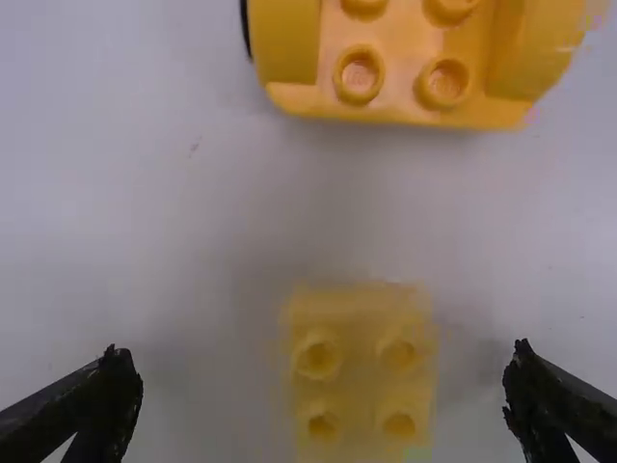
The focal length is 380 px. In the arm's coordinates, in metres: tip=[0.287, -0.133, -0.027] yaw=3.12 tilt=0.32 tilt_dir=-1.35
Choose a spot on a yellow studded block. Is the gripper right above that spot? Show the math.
Yellow studded block: pixel (362, 370)
Going straight down, the gripper lands at: (318, 371)
Offset right in the picture: about 0.011 m
Offset up in the picture: about 0.006 m
Picture right, in the arm's axes = (cos(yaw), sin(yaw)) = (cos(3.12), sin(3.12)) = (-1.000, 0.022)
Picture up, in the arm's axes = (-sin(yaw), cos(yaw)) = (-0.022, -1.000)
Move = offset right * picture right + offset up * picture up = 0.011 * (-1.000, 0.022) + 0.006 * (-0.022, -1.000) = (-0.011, -0.006) m
Target = tip + move = (0.287, -0.133) + (-0.011, -0.006) = (0.276, -0.139) m
Length of the move = sqrt((-0.011)^2 + (-0.006)^2) = 0.013 m
Lined up (within 0.02 m)? 0.013 < 0.02, so yes
